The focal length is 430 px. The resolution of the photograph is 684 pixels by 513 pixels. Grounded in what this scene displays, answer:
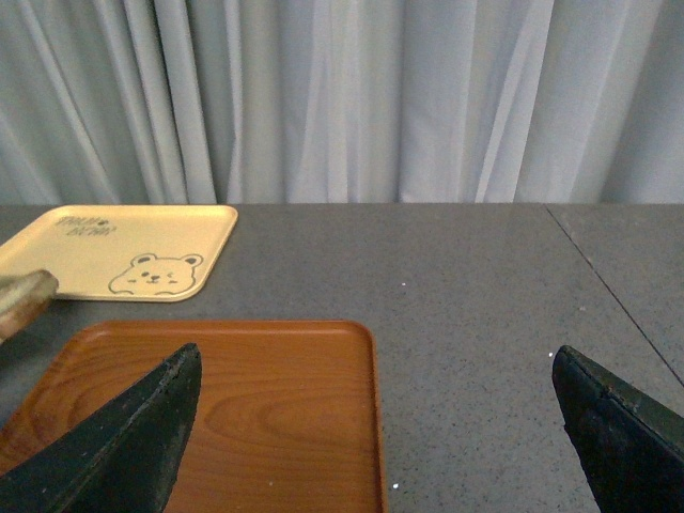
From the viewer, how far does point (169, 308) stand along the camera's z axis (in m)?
0.486

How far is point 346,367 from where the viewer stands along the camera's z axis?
1.324ft

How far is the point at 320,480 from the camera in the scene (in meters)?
0.312

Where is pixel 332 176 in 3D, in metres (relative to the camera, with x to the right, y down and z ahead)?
(-0.015, -0.133, 0.669)

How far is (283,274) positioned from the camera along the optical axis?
53.6 centimetres

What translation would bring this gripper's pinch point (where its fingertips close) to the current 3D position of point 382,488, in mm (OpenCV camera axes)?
(21, 140, 201)

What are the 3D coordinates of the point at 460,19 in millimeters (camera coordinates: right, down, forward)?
(143, -293, 511)

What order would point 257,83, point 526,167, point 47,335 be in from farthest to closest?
point 526,167 → point 257,83 → point 47,335

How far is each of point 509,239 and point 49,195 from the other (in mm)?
744

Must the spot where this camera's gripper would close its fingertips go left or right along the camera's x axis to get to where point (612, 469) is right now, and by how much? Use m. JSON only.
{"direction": "right", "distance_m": 0.044}

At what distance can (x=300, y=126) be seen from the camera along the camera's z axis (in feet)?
2.022

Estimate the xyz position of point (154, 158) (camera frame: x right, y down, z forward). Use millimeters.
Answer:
(-294, -161, 663)

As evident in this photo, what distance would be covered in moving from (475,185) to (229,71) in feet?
1.317

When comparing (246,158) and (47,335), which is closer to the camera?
(47,335)

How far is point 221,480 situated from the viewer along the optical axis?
0.314 m

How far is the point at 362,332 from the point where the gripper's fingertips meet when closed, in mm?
335

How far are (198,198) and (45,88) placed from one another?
0.855ft

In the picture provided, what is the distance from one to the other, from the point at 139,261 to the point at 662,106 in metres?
0.757

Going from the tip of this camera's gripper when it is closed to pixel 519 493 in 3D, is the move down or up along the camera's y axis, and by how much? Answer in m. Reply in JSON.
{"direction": "down", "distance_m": 0.146}

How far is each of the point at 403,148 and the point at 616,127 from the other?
0.323 meters

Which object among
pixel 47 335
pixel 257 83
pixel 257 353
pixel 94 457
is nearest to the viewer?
pixel 94 457

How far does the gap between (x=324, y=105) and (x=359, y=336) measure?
342mm

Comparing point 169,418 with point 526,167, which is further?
point 526,167

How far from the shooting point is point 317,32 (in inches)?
21.16

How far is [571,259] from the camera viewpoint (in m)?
0.553

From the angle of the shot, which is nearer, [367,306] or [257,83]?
[367,306]

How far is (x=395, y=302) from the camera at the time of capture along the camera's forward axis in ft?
1.594
